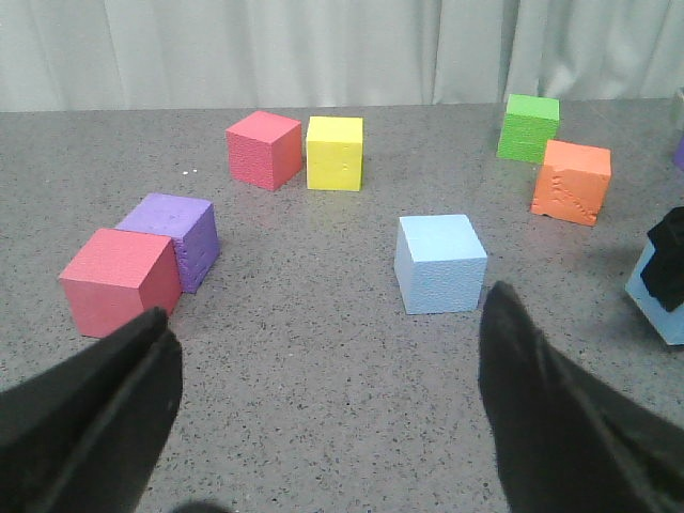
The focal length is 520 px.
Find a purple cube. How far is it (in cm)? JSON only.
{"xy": [179, 218], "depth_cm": 43.9}
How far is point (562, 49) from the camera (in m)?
0.771
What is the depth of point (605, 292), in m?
0.464
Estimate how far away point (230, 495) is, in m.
0.316
